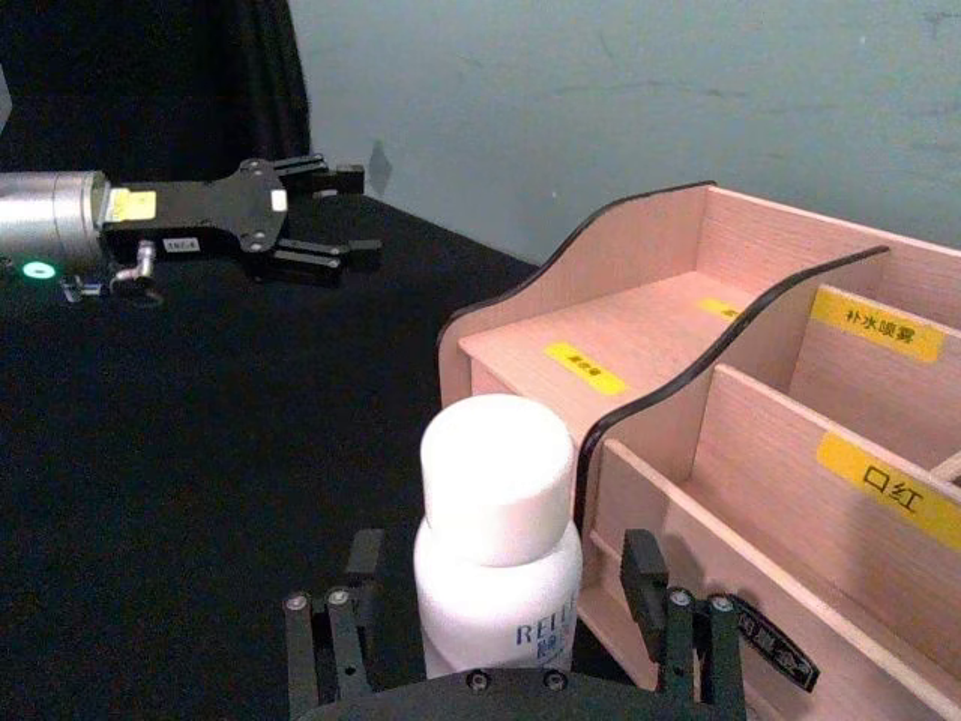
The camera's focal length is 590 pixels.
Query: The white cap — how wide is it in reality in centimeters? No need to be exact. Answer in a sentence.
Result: The physical width of the white cap comes out to 3 cm.
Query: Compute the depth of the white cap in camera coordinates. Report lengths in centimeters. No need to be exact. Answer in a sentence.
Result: Looking through the camera, the white cap is about 13 cm away.
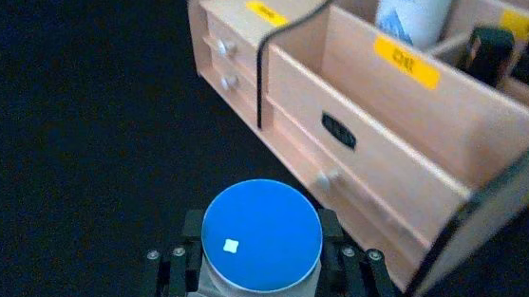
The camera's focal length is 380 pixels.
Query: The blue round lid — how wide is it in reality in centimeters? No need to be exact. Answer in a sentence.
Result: The physical width of the blue round lid comes out to 5 cm.
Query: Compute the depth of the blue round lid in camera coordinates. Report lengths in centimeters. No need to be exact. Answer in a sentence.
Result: Looking through the camera, the blue round lid is about 14 cm away.
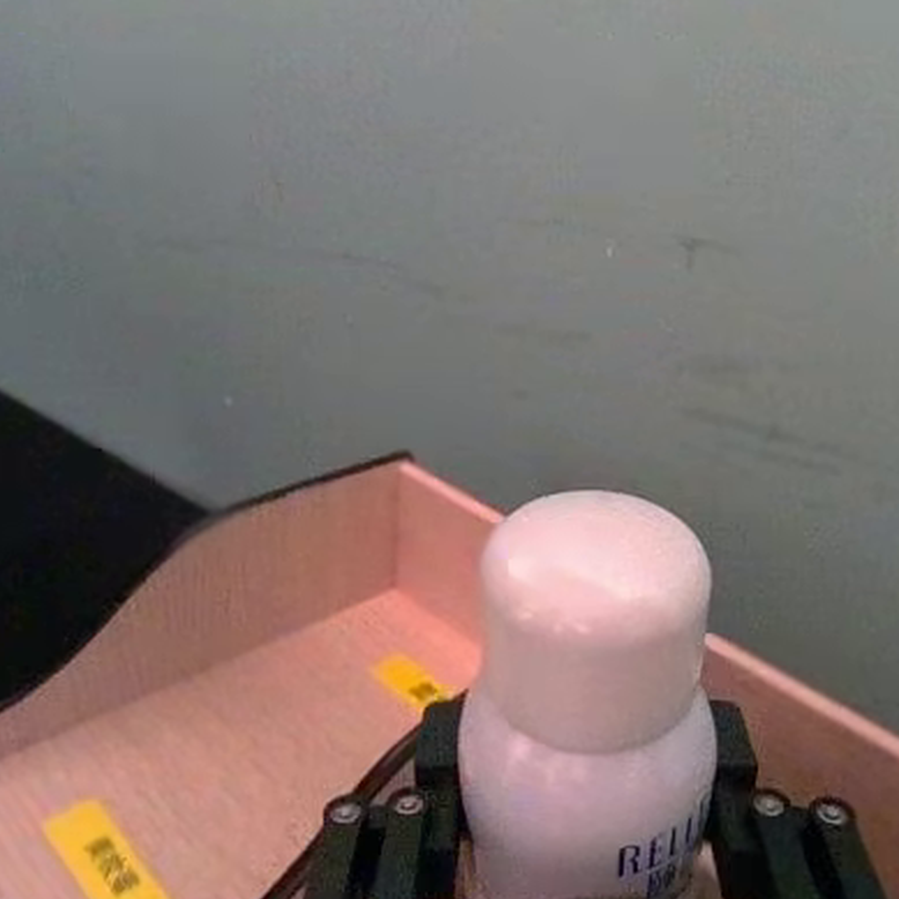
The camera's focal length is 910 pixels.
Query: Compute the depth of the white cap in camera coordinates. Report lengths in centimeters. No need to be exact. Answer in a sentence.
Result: Looking through the camera, the white cap is about 12 cm away.
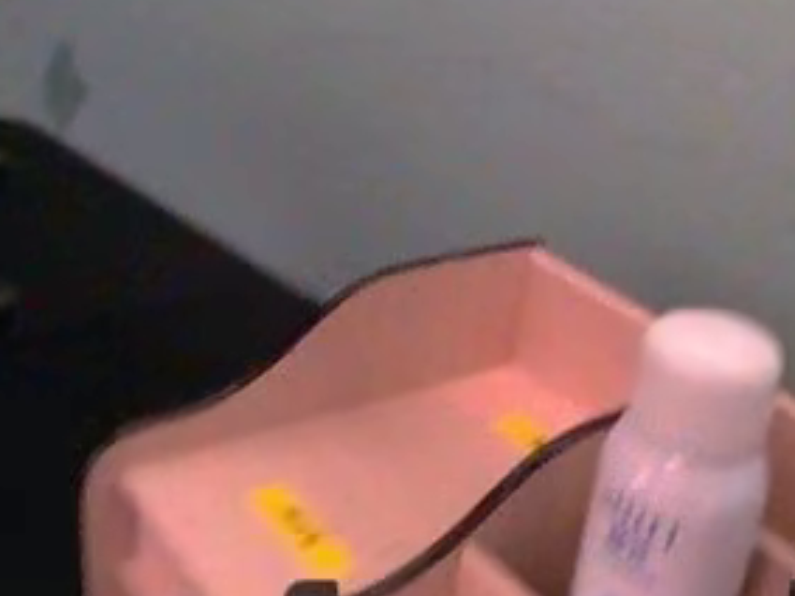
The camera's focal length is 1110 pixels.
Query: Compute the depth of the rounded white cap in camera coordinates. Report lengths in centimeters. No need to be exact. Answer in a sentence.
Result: Looking through the camera, the rounded white cap is about 26 cm away.
